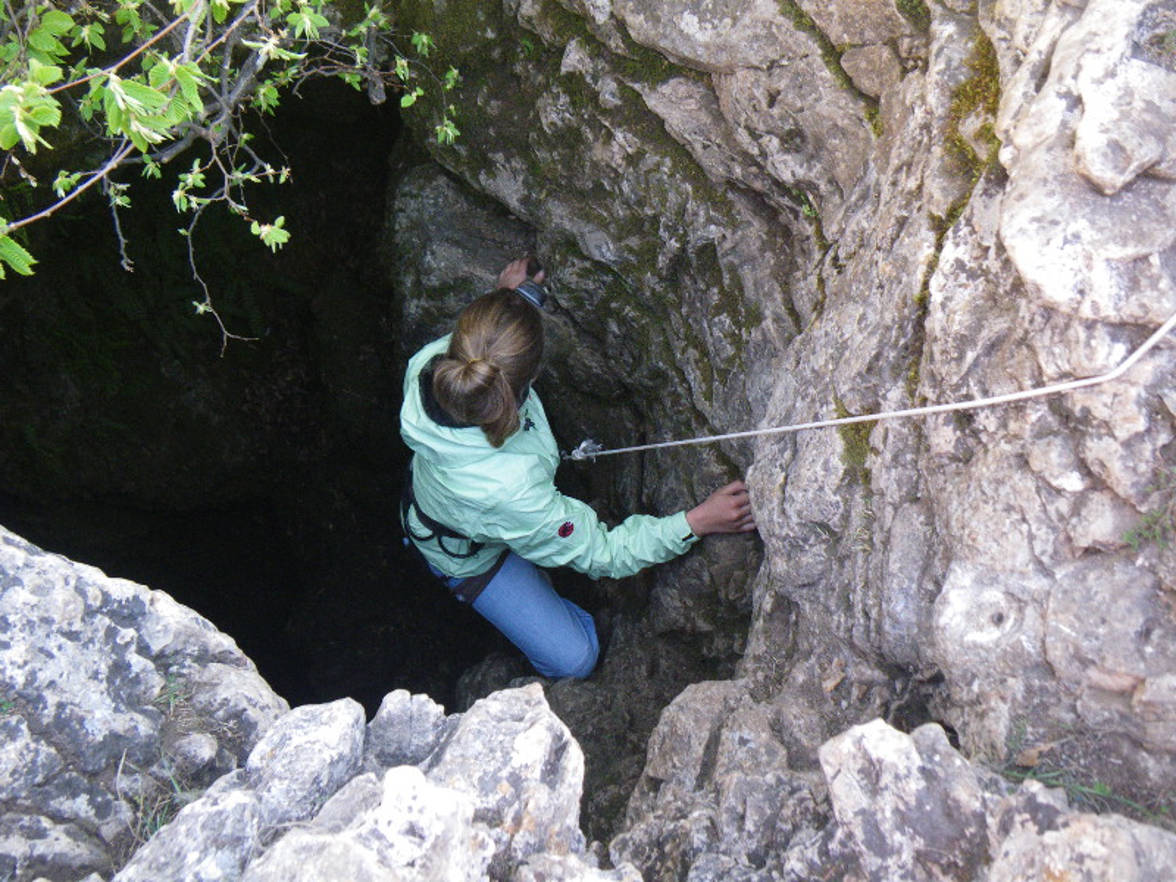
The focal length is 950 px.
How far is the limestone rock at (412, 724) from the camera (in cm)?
170.0
